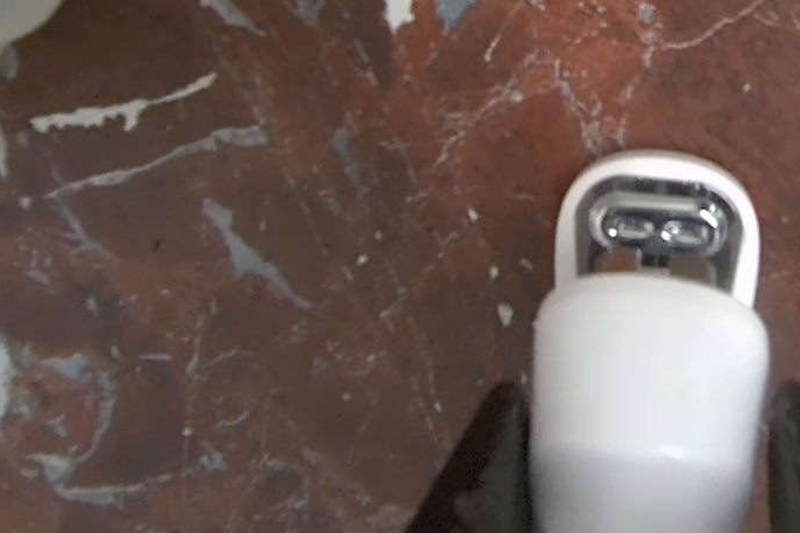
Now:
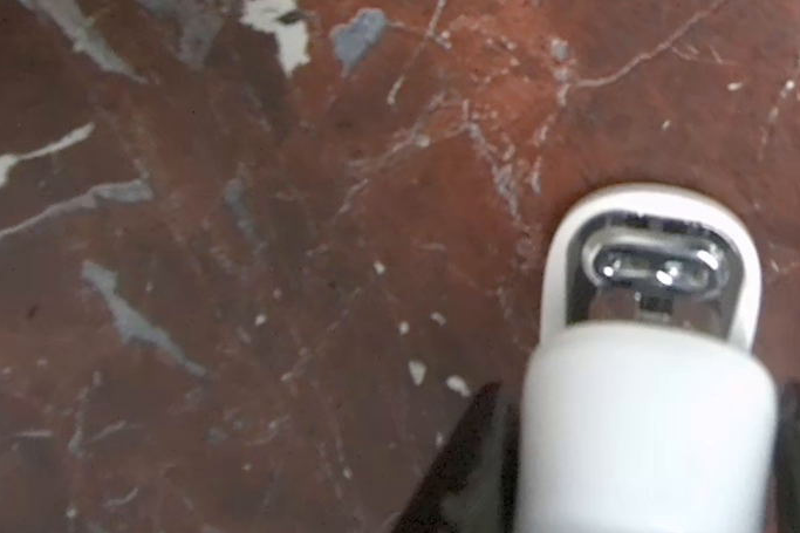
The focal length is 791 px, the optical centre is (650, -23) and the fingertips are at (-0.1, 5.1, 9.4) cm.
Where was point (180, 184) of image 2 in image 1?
[293, 131]
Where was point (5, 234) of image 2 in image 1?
[135, 172]
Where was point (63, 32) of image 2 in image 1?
out of view
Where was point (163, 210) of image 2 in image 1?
[277, 154]
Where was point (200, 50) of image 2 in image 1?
[314, 7]
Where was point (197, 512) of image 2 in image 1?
[300, 436]
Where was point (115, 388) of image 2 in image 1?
[229, 317]
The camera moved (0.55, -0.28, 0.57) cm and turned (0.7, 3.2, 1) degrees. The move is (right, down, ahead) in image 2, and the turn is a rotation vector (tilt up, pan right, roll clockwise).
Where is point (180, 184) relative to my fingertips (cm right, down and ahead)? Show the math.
In image 1: (293, 131)
Lens distortion: small
Without the rotation = (293, 131) rotated by (-0.7, -3.2, -1) degrees = (240, 152)
Shift in x = 240 - 180 = 60 px
Pixels from centre = 240 - 650 = -410 px
Depth = (focal length × move right - pixels from centre × move ahead) / shift = (791 × 0.55 - (-410) × 0.57) / 60 = (435.05 - (-233.7)) / 60 = 668.75 / 60 = 11.1 cm
Right of the camera ≈ -6.6 cm
Down from the camera ≈ 2.7 cm
Offset = (right, down, depth) - fingertips = (-6.6, 2.7, 11.1) - (-0.1, 5.1, 9.4) = (-6.5, -2.4, 1.7) cm
Between the fingers? no
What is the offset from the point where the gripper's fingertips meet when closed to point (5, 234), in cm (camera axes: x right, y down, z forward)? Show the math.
In image 1: (135, 172)
Lens distortion: small
Without the rotation = (135, 172) rotated by (-0.7, -3.2, -1) degrees = (72, 200)
Shift in x = 72 - 5 = 67 px
Pixels from centre = 72 - 650 = -578 px
Depth = (focal length × move right - pixels from centre × move ahead) / shift = (791 × 0.55 - (-578) × 0.57) / 67 = (435.05 - (-329.46)) / 67 = 764.51 / 67 = 11.4 cm
Right of the camera ≈ -9.3 cm
Down from the camera ≈ 3.5 cm
Offset = (right, down, depth) - fingertips = (-9.3, 3.5, 11.4) - (-0.1, 5.1, 9.4) = (-9.2, -1.6, 2.0) cm
Between the fingers? no
